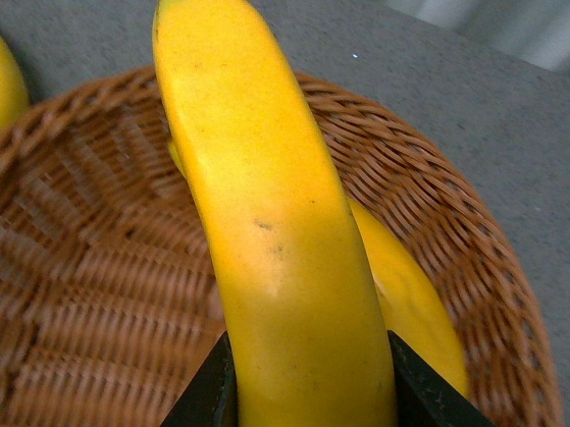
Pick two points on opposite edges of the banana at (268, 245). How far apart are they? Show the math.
True size ≈ 3.1 cm
Edges: (212, 257), (357, 228)
Size in pixels = √((357 - 212)² + (257 - 228)²) = 148 px
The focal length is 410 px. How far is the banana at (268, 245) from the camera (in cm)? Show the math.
Depth = focal length × true size / size in pixels = 410 × 3.1 / 148 = 8.6 cm
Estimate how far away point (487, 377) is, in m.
0.185
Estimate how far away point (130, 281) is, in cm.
20.9
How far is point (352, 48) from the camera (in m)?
0.334
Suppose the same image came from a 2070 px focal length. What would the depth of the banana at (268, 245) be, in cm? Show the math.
Depth = focal length × true size / size in pixels = 2070 × 3.1 / 148 = 43.4 cm
